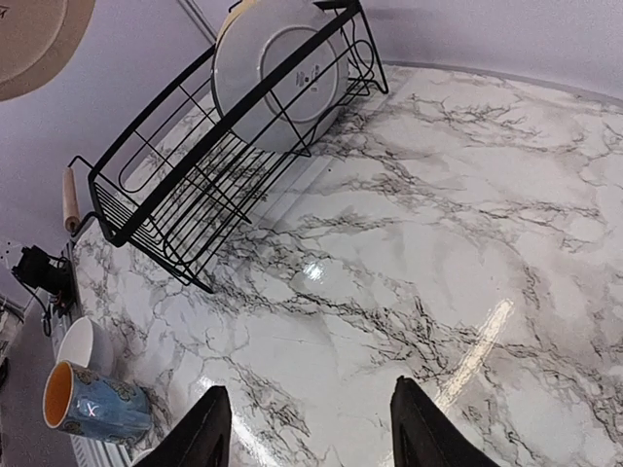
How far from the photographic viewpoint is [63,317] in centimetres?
59.4

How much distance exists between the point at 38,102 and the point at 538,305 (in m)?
1.057

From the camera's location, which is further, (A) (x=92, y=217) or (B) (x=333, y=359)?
(A) (x=92, y=217)

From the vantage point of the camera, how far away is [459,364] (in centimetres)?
23.5

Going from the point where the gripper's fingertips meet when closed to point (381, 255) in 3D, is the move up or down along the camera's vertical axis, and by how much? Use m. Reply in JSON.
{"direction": "up", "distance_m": 0.027}

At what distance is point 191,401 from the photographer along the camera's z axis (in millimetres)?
333

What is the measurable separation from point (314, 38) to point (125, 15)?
72.9cm

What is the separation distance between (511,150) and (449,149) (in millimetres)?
75

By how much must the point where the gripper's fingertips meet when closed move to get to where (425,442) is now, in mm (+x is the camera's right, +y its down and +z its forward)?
(26, -2, -30)

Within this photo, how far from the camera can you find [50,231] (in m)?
0.771

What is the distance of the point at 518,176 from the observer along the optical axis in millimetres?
296

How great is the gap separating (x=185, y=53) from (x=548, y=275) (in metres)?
1.022

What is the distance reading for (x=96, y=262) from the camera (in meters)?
0.643

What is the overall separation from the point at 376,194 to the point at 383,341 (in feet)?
0.557

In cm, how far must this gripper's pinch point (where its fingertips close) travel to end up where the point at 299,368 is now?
22.2

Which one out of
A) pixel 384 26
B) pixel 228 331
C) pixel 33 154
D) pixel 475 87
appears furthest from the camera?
pixel 33 154

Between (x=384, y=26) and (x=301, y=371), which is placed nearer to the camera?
(x=301, y=371)

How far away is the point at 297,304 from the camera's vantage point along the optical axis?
34.4 cm

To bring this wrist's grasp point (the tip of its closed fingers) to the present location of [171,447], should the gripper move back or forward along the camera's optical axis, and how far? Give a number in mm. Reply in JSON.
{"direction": "back", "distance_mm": 35}

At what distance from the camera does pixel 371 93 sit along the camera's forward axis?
49.4 cm

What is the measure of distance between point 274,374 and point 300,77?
13.46 inches

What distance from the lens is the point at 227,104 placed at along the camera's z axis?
0.369 meters

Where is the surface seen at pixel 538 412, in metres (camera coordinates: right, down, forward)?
(0.174, 0.134, 0.181)

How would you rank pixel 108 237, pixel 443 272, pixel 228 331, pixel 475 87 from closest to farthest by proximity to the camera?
pixel 443 272 < pixel 108 237 < pixel 228 331 < pixel 475 87

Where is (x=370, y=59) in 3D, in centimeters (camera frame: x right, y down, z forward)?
(12.3, -31.7, 56.0)

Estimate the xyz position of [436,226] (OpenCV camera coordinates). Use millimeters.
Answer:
(131, -5, 316)

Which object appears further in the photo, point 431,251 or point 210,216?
point 210,216
